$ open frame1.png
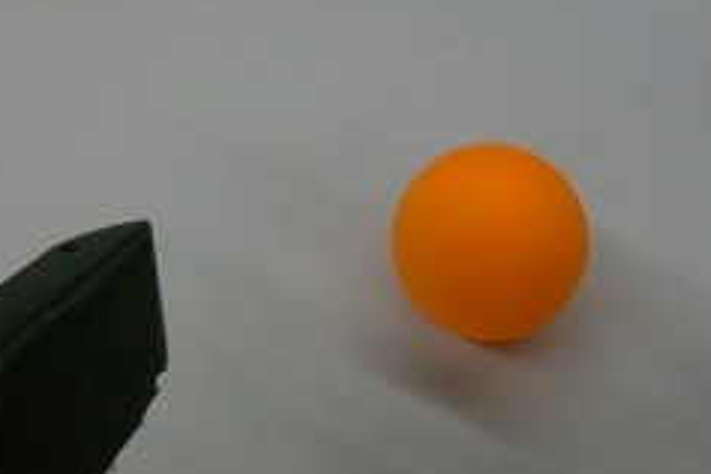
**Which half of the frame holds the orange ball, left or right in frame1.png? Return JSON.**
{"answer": "right"}

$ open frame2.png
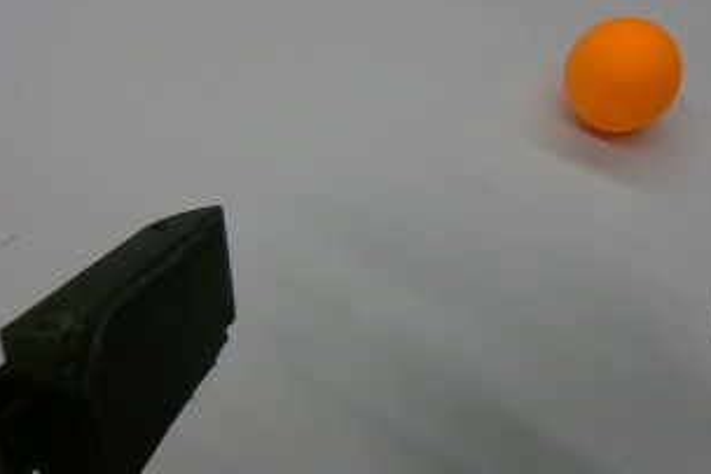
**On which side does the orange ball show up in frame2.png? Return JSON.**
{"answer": "right"}

